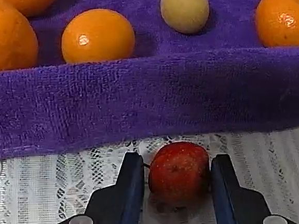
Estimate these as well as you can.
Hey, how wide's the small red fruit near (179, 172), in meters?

Approx. 0.022 m.

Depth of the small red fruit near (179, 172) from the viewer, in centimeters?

Approx. 10.8 cm.

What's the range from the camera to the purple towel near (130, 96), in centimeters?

Approx. 11.7 cm.

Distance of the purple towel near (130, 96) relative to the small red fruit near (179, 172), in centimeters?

Approx. 3.3 cm.

